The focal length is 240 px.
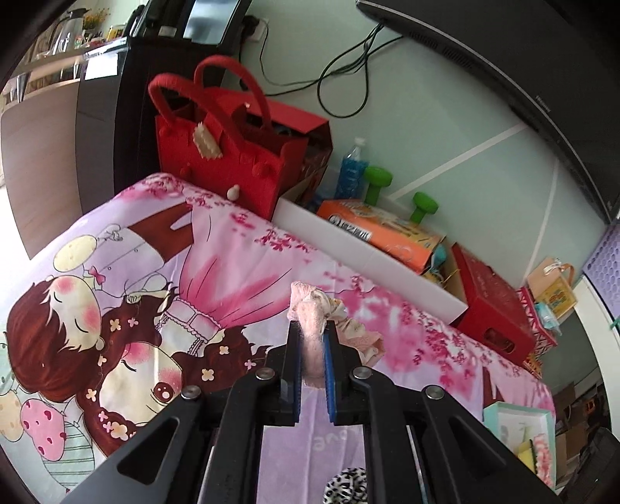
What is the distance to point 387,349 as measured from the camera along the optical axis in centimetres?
29.4

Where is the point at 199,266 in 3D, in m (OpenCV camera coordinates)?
(-0.134, 0.000, 0.271)

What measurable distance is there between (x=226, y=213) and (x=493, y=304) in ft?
1.966

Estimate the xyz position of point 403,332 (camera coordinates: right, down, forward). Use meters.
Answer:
(0.142, 0.098, 0.327)

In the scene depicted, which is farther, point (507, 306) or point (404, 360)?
point (507, 306)

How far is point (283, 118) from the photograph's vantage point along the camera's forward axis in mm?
353

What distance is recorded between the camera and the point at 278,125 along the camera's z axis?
36.2cm

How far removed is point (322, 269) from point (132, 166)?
472mm

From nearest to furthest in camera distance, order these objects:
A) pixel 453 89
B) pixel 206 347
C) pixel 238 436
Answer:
pixel 238 436 < pixel 206 347 < pixel 453 89

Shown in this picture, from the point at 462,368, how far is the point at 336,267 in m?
0.279

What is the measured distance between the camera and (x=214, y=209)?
361 millimetres

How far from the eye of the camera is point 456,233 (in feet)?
2.020

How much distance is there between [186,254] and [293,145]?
9.22 inches

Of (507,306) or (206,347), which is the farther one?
(507,306)

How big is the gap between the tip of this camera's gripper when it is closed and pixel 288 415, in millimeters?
71

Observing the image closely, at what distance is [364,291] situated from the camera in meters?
0.360

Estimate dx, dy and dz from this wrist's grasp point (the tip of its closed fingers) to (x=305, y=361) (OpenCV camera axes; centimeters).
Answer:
(-0.1, 1.0, -2.4)

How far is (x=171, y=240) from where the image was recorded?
10.77 inches

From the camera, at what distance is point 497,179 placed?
1.578 ft

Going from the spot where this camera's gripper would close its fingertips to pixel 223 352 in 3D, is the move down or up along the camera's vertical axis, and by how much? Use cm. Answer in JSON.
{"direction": "down", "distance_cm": 4.9}

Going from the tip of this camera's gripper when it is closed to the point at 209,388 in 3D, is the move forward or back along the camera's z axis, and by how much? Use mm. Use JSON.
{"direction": "forward", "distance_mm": 52}

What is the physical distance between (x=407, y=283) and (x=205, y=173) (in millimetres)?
425

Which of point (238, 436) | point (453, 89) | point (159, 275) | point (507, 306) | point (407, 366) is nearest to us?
point (238, 436)

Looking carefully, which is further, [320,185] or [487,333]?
[320,185]

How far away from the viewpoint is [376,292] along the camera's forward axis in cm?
37.0

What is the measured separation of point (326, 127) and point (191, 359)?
0.479 metres

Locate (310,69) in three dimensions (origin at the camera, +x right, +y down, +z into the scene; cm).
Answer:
(0.6, -53.3, 48.2)
